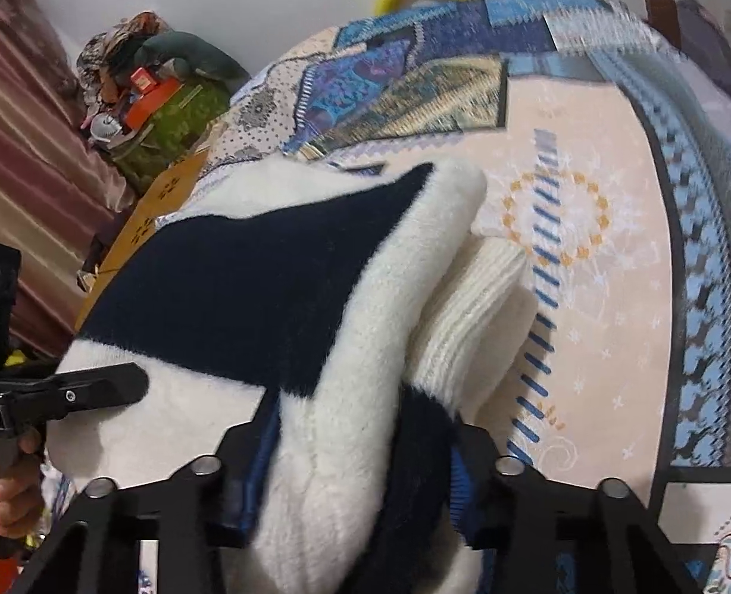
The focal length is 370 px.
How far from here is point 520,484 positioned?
6.8 centimetres

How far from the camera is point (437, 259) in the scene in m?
0.110

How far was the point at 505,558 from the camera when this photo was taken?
5.0 centimetres

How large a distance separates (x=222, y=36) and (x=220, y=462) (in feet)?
5.841

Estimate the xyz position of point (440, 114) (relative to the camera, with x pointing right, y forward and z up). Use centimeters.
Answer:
(5.6, 24.2, 13.3)

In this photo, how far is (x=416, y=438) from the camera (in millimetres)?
92

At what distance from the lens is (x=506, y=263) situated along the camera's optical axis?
11.8 cm

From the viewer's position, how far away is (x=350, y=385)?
9.1 centimetres

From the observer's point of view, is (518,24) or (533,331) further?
(518,24)

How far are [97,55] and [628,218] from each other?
6.520ft

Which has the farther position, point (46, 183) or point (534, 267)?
point (46, 183)

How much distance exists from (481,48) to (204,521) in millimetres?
530

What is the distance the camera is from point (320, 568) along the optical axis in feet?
0.227

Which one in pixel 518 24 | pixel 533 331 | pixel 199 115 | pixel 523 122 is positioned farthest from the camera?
pixel 199 115

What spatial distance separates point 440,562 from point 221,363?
0.106m

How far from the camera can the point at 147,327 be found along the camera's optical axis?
0.155m

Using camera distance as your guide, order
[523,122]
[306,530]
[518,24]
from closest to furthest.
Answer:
[306,530]
[523,122]
[518,24]

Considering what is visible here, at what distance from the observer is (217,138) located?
0.654m

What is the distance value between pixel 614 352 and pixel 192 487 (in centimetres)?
15.9

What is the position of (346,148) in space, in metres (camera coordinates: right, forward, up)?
(-0.014, 0.266, 0.113)

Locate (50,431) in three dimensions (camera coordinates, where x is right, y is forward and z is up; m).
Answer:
(-0.164, 0.130, -0.069)

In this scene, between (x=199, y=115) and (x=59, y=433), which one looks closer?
(x=59, y=433)

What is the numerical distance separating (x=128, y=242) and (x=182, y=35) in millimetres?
1093
